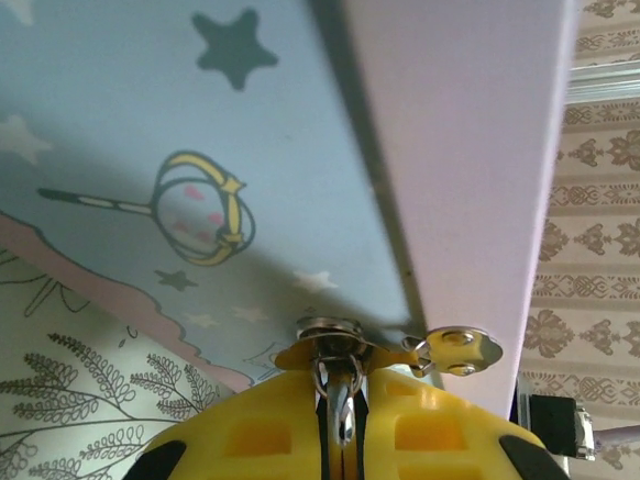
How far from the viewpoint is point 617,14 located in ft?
1.827

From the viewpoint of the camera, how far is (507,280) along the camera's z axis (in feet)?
0.201

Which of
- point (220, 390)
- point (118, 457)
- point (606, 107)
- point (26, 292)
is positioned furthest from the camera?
point (606, 107)

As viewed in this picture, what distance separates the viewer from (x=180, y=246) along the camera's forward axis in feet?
0.209

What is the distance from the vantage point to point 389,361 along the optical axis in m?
0.083

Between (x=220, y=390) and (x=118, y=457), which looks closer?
(x=118, y=457)

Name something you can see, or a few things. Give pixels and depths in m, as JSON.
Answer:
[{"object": "tin", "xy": [143, 101], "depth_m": 0.043}]

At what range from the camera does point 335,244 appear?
0.191ft

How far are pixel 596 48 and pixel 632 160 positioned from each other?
0.583 feet

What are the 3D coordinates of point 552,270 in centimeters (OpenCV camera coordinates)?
(34.7, 4.6, 62.5)

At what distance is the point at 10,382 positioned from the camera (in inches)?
3.18

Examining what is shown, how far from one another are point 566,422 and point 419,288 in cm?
15.0

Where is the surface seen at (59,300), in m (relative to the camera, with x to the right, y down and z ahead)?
(-0.054, 0.012, 0.090)

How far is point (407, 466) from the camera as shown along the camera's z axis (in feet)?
0.190

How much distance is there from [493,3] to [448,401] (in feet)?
0.207

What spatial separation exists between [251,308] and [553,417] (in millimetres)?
154

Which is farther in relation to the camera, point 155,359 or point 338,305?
point 155,359

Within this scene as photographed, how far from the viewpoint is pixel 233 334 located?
0.090m
